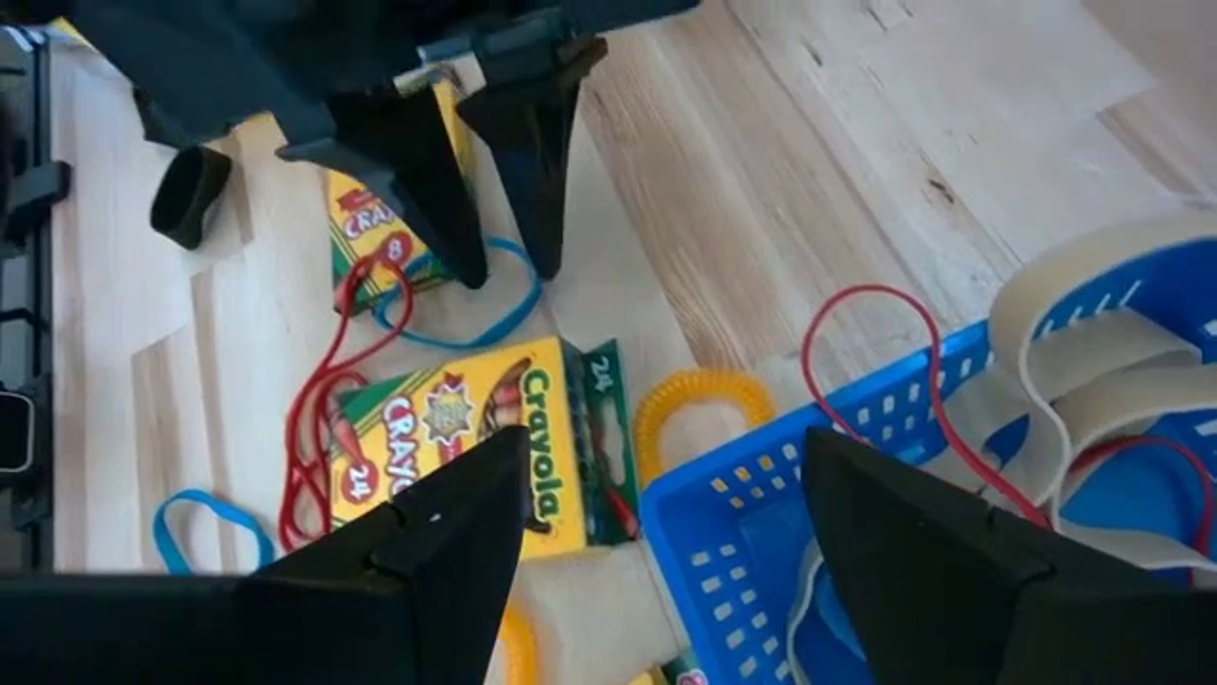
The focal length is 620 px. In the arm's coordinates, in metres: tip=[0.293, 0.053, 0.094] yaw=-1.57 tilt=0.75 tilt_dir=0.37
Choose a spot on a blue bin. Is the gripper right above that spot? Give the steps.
Blue bin: pixel (776, 499)
Spot straight below the gripper: (725, 490)
Offset right in the image ≈ 0.011 m
Offset up in the image ≈ 0.000 m
Image right, in the arm's axes = (cos(yaw), sin(yaw)) = (cos(-1.57), sin(-1.57)) = (0.001, -1.000)
Image up, in the arm's axes = (-sin(yaw), cos(yaw)) = (1.000, 0.001)
Move = offset right · image right + offset up · image up = 0.011 · (0.001, -1.000) + 0.000 · (1.000, 0.001) = (0.000, -0.011) m
Goal = tip + move = (0.293, 0.053) + (0.000, -0.011) = (0.293, 0.042) m
Distance to move = √(0.000² + (-0.011)²) = 0.011 m
Lined up (within 0.02 m)? 0.011 < 0.02, so yes
